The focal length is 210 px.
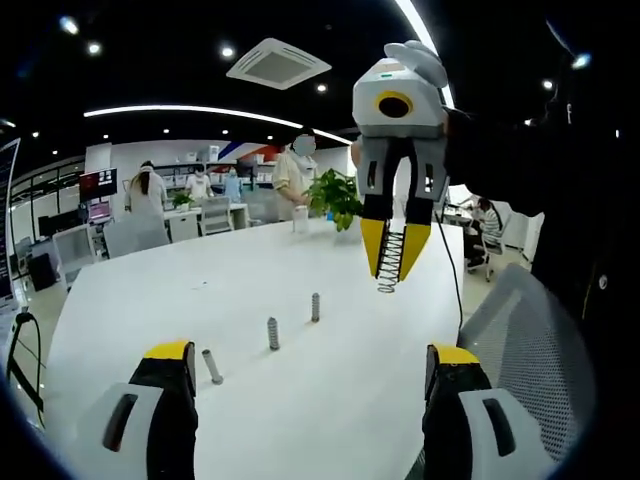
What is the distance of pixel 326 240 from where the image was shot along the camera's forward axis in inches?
39.39

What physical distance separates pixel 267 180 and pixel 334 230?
508.4cm

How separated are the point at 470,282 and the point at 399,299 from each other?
267.7 cm

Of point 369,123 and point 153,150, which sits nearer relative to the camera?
point 369,123

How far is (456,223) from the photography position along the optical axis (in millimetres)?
2704

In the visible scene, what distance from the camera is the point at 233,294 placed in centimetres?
47.5

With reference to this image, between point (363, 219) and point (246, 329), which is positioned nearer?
point (363, 219)

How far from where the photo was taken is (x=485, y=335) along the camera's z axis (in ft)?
0.798

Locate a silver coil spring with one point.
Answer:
(389, 260)

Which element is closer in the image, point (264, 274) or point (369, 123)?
point (369, 123)

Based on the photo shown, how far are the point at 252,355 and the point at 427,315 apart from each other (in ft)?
1.136

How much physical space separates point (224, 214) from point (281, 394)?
311.8 cm

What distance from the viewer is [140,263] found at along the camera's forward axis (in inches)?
25.28

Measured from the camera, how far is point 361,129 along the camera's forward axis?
6.51 inches

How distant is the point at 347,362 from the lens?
280 mm

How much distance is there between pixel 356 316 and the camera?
0.398 meters

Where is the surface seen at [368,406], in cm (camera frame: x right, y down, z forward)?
(6.6, 19.1, 19.9)

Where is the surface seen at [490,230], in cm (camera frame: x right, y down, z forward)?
(240.9, -25.8, 213.7)
